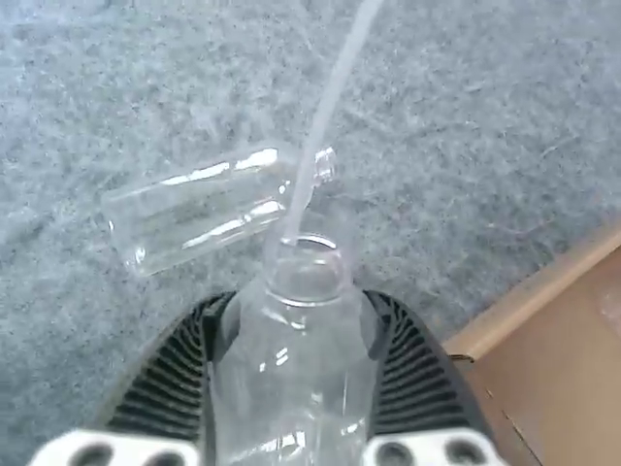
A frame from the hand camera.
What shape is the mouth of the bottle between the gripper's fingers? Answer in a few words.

Round, like a ring

Can you tell if the carpet at x=466, y=116 is more than 15cm away from the camera?

Yes.

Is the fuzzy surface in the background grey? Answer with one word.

Yes

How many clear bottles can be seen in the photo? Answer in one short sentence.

There are two clear bottles.

how far is point x=458, y=175 from the carpet at x=466, y=116 in real life
Measure in centimetres.

4.1cm.

